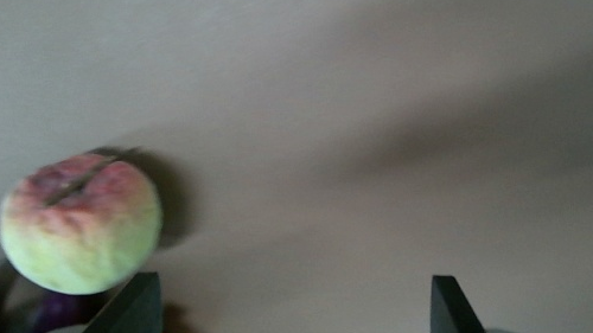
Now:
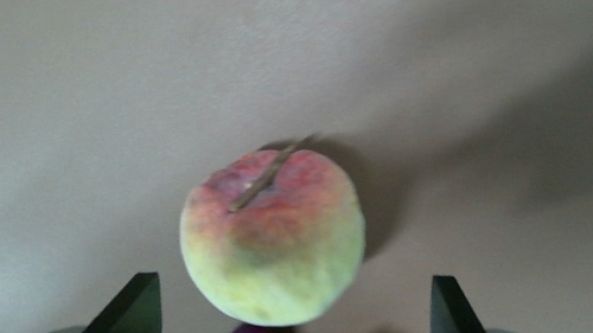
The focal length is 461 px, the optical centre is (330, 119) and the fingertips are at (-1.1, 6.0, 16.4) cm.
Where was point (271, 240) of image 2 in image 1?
[64, 234]
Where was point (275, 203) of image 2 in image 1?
[79, 205]
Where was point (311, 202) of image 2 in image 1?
[105, 208]
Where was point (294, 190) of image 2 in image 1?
[97, 196]
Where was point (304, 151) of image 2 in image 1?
[121, 162]
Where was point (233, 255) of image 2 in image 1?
[35, 240]
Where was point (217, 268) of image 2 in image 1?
[23, 247]
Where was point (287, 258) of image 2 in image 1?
[76, 248]
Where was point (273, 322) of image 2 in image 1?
[63, 291]
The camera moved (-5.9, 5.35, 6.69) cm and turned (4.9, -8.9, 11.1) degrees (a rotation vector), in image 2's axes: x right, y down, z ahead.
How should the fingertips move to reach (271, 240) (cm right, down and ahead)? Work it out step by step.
Same point in image 1: (64, 234)
Lens distortion: small
Corrected for the turn = (64, 234) rotated by (-4.9, 8.9, -11.1) degrees = (175, 308)
Disparity in x = 175 - 271 = -96 px
Pixels from centre = 175 - 330 = -155 px
Depth = (focal length * move right - pixels from centre * move ahead) / disparity = (461 * (-5.9) - (-155) * 6.69) / (-96) = (-2719.9 - (-1036.95)) / (-96) = -1682.95 / (-96) = 17.5 cm
Right of the camera = (x - centre x) * depth / focal length = (271 - 330) * 17.5 / 461 = -2.2 cm
Down from the camera = (y - centre y) * depth / focal length = (240 - 119) * 17.5 / 461 = 4.6 cm
Offset = (right, down, depth) - fingertips = (-2.2, 4.6, 17.5) - (-1.1, 6.0, 16.4) = (-1.1, -1.4, 1.1) cm
Between the fingers? maybe
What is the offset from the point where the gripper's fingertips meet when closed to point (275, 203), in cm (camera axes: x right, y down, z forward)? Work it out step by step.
Same point in image 1: (79, 205)
Lens distortion: small
Corrected for the turn = (79, 205) rotated by (-4.9, 8.9, -11.1) degrees = (184, 278)
Disparity in x = 184 - 275 = -91 px
Pixels from centre = 184 - 330 = -146 px
Depth = (focal length * move right - pixels from centre * move ahead) / disparity = (461 * (-5.9) - (-146) * 6.69) / (-91) = (-2719.9 - (-976.74)) / (-91) = -1743.16 / (-91) = 19.2 cm
Right of the camera = (x - centre x) * depth / focal length = (275 - 330) * 19.2 / 461 = -2.3 cm
Down from the camera = (y - centre y) * depth / focal length = (203 - 119) * 19.2 / 461 = 3.5 cm
Offset = (right, down, depth) - fingertips = (-2.3, 3.5, 19.2) - (-1.1, 6.0, 16.4) = (-1.2, -2.5, 2.8) cm
Between the fingers? no
